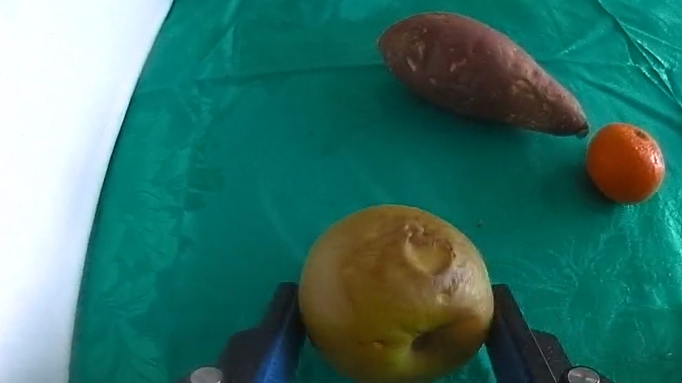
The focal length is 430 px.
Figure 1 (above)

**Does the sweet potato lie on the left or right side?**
right

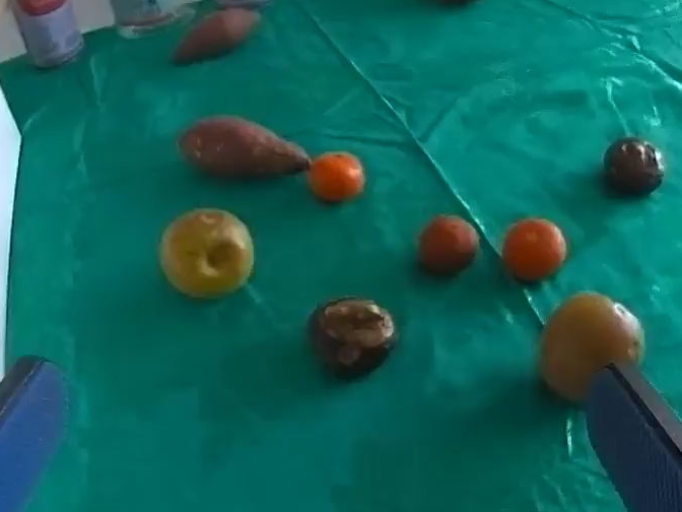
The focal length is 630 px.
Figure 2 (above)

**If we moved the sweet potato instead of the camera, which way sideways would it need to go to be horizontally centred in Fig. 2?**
right

